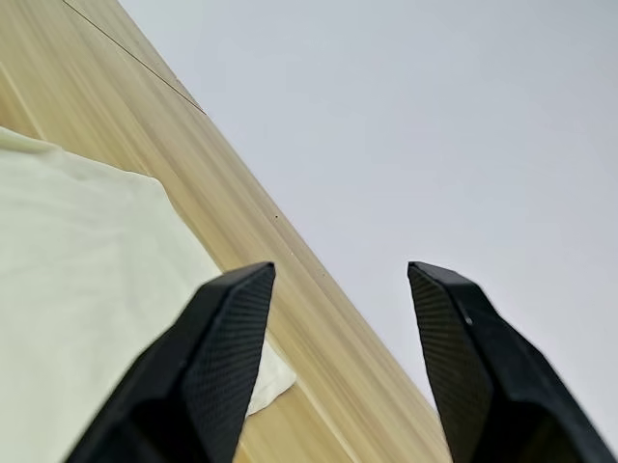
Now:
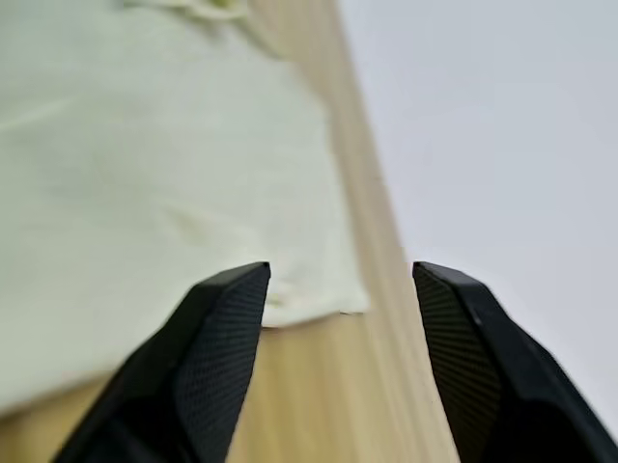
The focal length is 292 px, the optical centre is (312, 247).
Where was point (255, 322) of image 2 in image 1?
on the gripper
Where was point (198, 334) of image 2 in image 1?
on the gripper
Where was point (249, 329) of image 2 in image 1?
on the gripper
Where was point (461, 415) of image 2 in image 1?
on the gripper
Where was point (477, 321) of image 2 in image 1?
on the gripper
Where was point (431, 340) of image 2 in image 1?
on the gripper
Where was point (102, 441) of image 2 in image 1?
on the gripper
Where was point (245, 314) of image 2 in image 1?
on the gripper
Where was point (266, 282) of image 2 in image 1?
on the gripper
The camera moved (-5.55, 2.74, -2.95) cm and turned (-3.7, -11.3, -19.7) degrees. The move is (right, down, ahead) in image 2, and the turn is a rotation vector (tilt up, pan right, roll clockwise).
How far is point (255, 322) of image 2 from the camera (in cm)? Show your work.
In image 1: it moves with the camera, so can't triangulate
Depth by eye ≈ 8.8 cm
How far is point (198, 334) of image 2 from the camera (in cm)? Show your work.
In image 1: it moves with the camera, so can't triangulate
Depth by eye ≈ 5.9 cm
